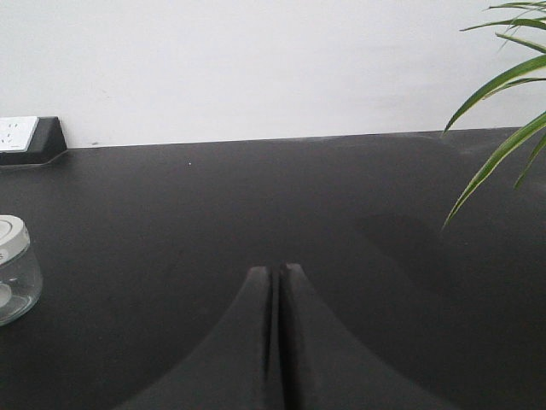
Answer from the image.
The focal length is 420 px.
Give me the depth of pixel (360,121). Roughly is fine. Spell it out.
eighty-five centimetres

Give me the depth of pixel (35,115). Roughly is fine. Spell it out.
eighty-five centimetres

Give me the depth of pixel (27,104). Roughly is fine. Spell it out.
eighty-four centimetres

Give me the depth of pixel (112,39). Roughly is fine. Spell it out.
seventy-eight centimetres

